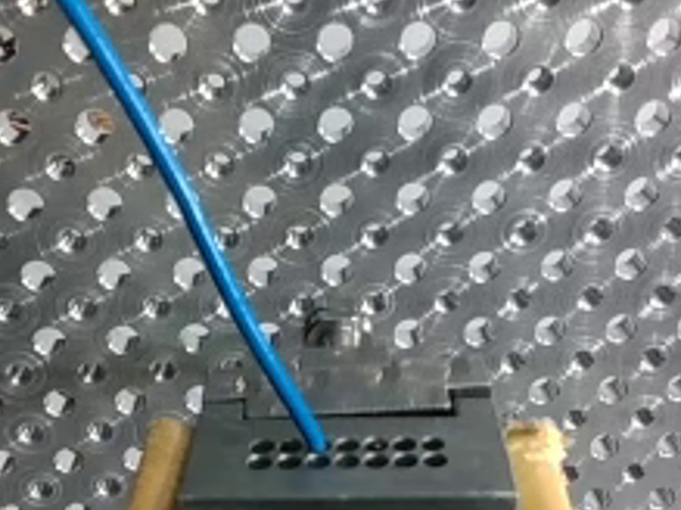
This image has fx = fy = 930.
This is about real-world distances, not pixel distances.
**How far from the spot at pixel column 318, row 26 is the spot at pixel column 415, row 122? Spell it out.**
three centimetres

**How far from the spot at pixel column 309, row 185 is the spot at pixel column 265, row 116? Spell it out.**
two centimetres

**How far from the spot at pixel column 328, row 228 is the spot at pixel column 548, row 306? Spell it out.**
seven centimetres

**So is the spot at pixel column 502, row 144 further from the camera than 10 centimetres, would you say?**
yes

